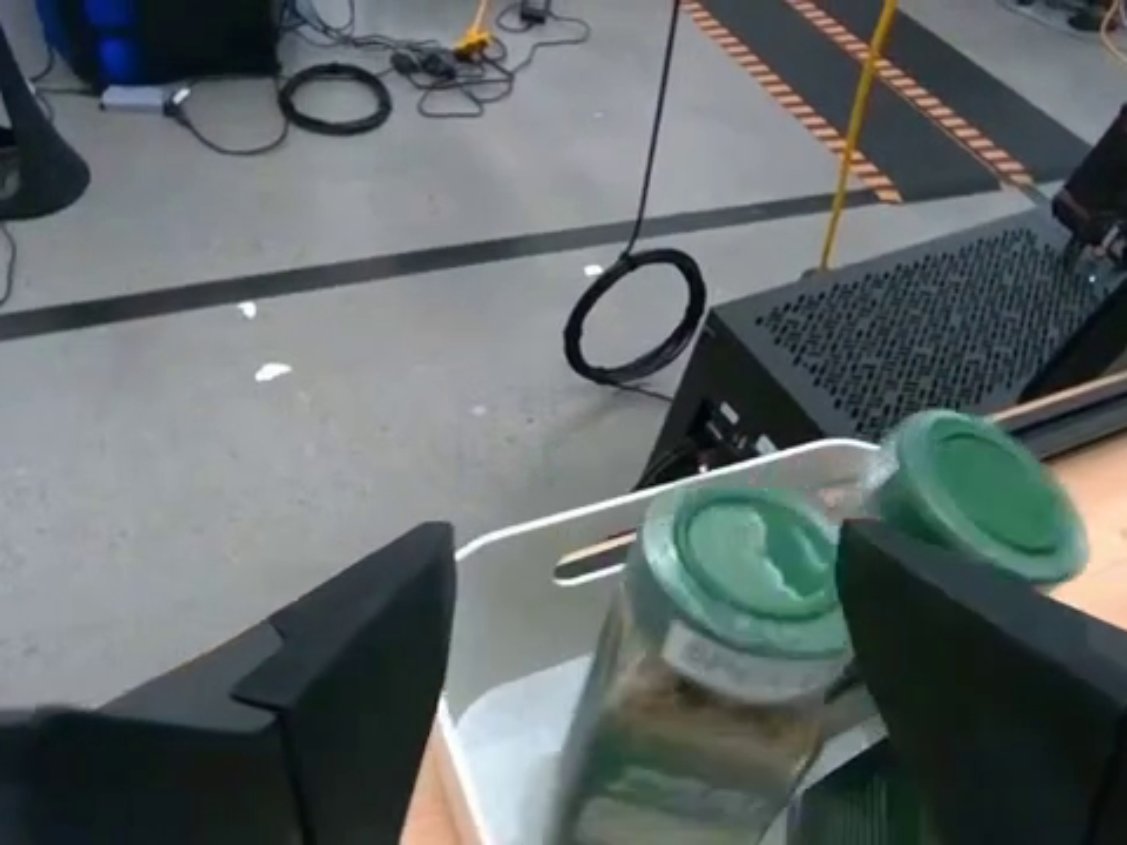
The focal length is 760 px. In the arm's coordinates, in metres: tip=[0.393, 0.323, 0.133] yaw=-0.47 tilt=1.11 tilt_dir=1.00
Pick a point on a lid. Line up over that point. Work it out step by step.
Lid: at (987, 496)
Going straight down, the gripper lands at: (511, 820)
Offset right in the image ≈ 0.078 m
Offset up in the image ≈ 0.033 m
Image right, in the arm's axes = (cos(yaw), sin(yaw)) = (cos(-0.47), sin(-0.47)) = (0.892, -0.453)
Image up, in the arm's axes = (-sin(yaw), cos(yaw)) = (0.453, 0.892)
Move = offset right × image right + offset up × image up = 0.078 × (0.892, -0.453) + 0.033 × (0.453, 0.892) = (0.085, -0.006) m
New position = tip + move = (0.393, 0.323) + (0.085, -0.006) = (0.478, 0.317) m
Length of the move = √(0.085² + (-0.006)²) = 0.085 m
Lined up already (within 0.02 m)? 0.085 ≥ 0.02, so no
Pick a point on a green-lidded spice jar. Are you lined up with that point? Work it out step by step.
Green-lidded spice jar: at (693, 740)
Going straight down, the gripper lands at: (511, 820)
Offset right in the image ≈ 0.024 m
Offset up in the image ≈ -0.006 m, after correcting for the viewing angle (in raw pixels, the point is above the landing spot)
Image right, in the arm's axes = (cos(yaw), sin(yaw)) = (cos(-0.47), sin(-0.47)) = (0.892, -0.453)
Image up, in the arm's axes = (-sin(yaw), cos(yaw)) = (0.453, 0.892)
Move = offset right × image right + offset up × image up = 0.024 × (0.892, -0.453) + (-0.006) × (0.453, 0.892) = (0.019, -0.016) m
New position = tip + move = (0.393, 0.323) + (0.019, -0.016) = (0.412, 0.307) m
Length of the move = √(0.019² + (-0.016)²) = 0.025 m
Lined up (within 0.02 m)? 0.025 ≥ 0.02, so no
